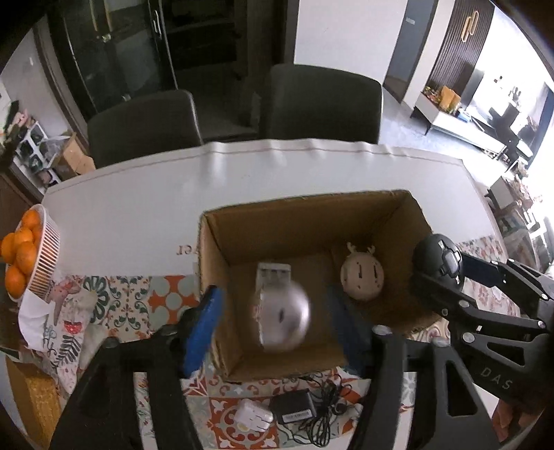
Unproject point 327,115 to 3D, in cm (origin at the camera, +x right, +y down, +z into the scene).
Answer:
(16.0, -36.3, 55.8)

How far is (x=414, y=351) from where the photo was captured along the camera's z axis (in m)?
0.06

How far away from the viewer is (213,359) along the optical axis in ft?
0.44

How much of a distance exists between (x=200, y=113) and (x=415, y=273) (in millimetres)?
2054

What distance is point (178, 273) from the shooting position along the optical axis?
0.32 m

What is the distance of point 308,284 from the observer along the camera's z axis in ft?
1.01

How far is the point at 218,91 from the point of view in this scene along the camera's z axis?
1.85 m

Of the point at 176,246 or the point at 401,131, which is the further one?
the point at 401,131

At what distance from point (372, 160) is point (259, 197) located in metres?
0.29

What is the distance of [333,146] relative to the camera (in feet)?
1.49

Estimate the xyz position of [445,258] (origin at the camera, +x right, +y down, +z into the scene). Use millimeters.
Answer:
(122, 17, 116)

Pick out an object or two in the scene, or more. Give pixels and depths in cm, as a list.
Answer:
- white ridged tray (273, 273): 29.1 cm
- white adapter (254, 417): 19.1 cm
- round beige reindeer-faced toy (362, 278): 26.8 cm

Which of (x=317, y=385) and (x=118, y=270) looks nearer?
(x=317, y=385)

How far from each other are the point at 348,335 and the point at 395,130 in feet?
7.67

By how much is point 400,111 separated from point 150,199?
2828 mm

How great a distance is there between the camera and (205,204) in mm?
373

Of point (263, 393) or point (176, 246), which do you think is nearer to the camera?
point (263, 393)

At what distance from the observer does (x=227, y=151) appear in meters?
0.43
